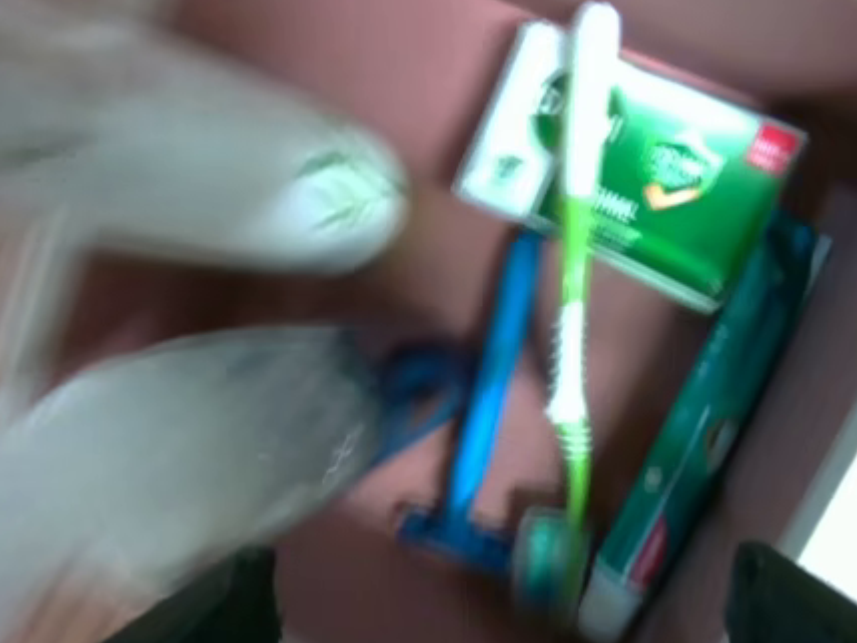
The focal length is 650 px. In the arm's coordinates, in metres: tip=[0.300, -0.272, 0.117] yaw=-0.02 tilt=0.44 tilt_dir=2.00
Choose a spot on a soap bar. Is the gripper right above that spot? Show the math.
Soap bar: at (697, 155)
Where the gripper would land: (559, 427)
Gap right in the image ≈ 0.040 m
Gap up in the image ≈ 0.084 m
Image right, in the arm's axes = (cos(yaw), sin(yaw)) = (cos(-0.02), sin(-0.02)) = (1.000, -0.020)
Image up, in the arm's axes = (-sin(yaw), cos(yaw)) = (0.020, 1.000)
Move = gap right × image right + gap up × image up = 0.040 × (1.000, -0.020) + 0.084 × (0.020, 1.000) = (0.042, 0.083) m
Target = tip + move = (0.300, -0.272) + (0.042, 0.083) = (0.342, -0.189) m
Length of the move = √(0.042² + 0.083²) = 0.093 m
Lined up (within 0.02 m)? 0.093 ≥ 0.02, so no
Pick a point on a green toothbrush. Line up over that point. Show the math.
Green toothbrush: at (551, 555)
Where the gripper would land: (559, 427)
Gap right in the image ≈ -0.002 m
Gap up in the image ≈ -0.044 m
Image right, in the arm's axes = (cos(yaw), sin(yaw)) = (cos(-0.02), sin(-0.02)) = (1.000, -0.020)
Image up, in the arm's axes = (-sin(yaw), cos(yaw)) = (0.020, 1.000)
Move = gap right × image right + gap up × image up = -0.002 × (1.000, -0.020) + (-0.044) × (0.020, 1.000) = (-0.003, -0.044) m
Target = tip + move = (0.300, -0.272) + (-0.003, -0.044) = (0.297, -0.316) m
Length of the move = √((-0.003)² + (-0.044)²) = 0.044 m
Lined up before moving (within 0.02 m)? 0.044 ≥ 0.02, so no
